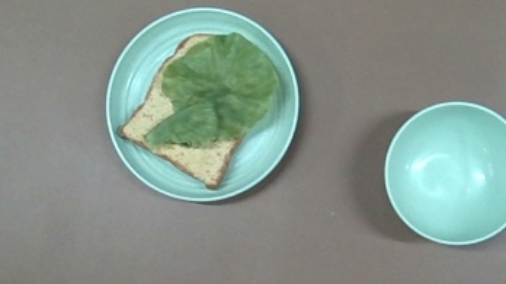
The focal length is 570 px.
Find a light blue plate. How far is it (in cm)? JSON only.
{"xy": [263, 147], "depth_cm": 58.4}
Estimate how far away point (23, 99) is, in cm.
61.2
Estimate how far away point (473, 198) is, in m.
0.56
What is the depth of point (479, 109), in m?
0.53
